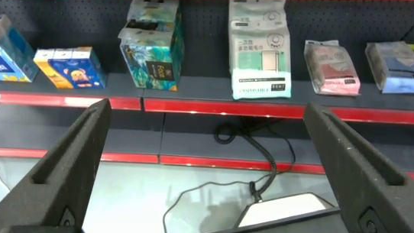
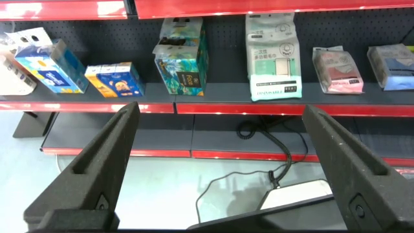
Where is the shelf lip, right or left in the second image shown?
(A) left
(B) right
A
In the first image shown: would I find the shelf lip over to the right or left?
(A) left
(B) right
B
